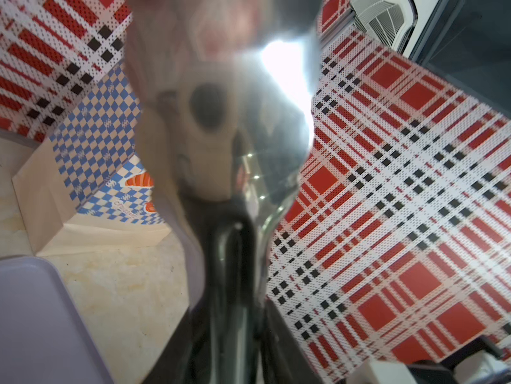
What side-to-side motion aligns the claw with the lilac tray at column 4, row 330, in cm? left by 25.5 cm
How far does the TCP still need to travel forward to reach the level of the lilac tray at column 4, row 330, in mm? around 94 mm
